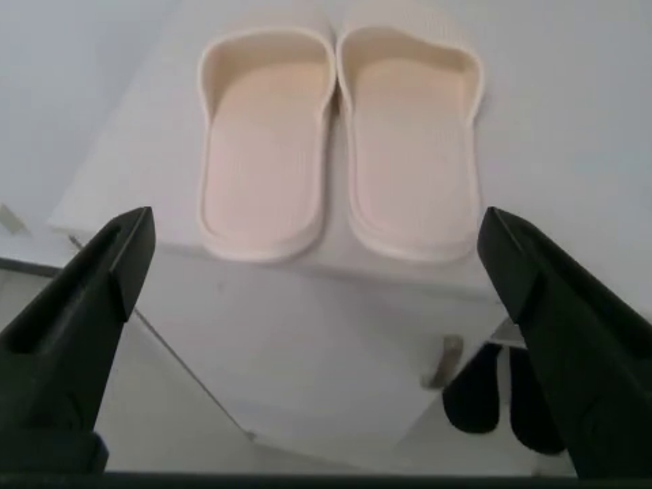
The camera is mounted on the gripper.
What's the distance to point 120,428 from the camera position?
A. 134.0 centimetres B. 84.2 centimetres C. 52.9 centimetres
B
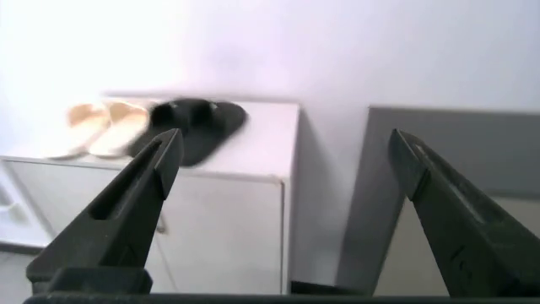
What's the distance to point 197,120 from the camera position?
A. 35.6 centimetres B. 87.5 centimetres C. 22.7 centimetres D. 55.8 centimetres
D
